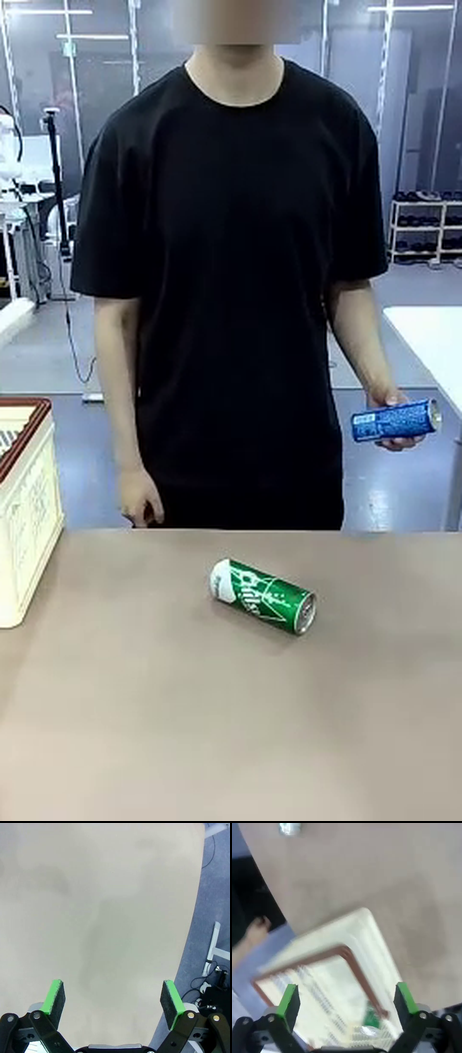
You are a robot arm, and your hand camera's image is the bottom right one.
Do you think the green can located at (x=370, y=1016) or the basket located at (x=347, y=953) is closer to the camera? Looks like the basket.
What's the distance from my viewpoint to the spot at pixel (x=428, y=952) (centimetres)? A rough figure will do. That's 41 centimetres.
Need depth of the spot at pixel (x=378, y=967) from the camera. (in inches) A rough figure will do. I'd say 13 inches.
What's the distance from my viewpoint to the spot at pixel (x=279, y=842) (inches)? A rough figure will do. Maybe 15 inches.
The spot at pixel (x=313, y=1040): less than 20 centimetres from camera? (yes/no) no
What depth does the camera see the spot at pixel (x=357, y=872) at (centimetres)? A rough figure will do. The camera is 37 centimetres from the spot at pixel (x=357, y=872).
